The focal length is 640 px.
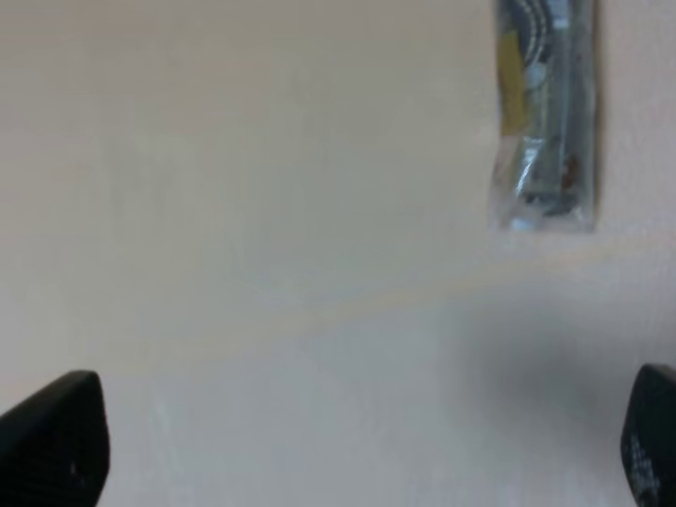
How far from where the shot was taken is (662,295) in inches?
11.16

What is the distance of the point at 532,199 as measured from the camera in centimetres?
26.8

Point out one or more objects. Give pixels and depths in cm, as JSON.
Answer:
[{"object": "packet", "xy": [544, 117], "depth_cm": 25.5}]

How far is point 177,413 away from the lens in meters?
0.311

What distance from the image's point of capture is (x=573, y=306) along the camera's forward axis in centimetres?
28.9

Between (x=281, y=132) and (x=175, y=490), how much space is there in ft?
0.587

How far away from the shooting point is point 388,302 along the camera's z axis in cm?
29.7

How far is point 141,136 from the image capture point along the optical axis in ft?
0.999

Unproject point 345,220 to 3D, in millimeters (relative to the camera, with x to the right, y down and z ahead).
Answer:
(4, -14, 297)

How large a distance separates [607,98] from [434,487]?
0.625 feet

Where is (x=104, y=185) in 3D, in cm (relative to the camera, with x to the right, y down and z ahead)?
(-11.1, -3.1, 30.8)

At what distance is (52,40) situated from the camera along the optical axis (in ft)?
1.005

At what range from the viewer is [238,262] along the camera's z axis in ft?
0.995

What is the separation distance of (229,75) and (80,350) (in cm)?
15.0

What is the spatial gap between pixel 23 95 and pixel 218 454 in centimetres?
19.5
